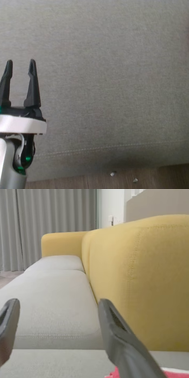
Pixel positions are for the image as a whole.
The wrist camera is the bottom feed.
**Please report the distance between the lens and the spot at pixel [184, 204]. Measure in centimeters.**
The spot at pixel [184, 204] sits about 88.3 cm away.

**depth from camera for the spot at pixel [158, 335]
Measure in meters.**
It's roughly 0.582 m from the lens.

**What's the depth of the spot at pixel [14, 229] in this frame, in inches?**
137.5 in or so.

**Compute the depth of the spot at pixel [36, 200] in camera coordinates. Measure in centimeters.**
343.3 cm.

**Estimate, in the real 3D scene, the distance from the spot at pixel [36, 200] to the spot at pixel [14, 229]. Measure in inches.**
Roughly 25.7 in in a straight line.

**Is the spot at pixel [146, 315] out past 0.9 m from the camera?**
no

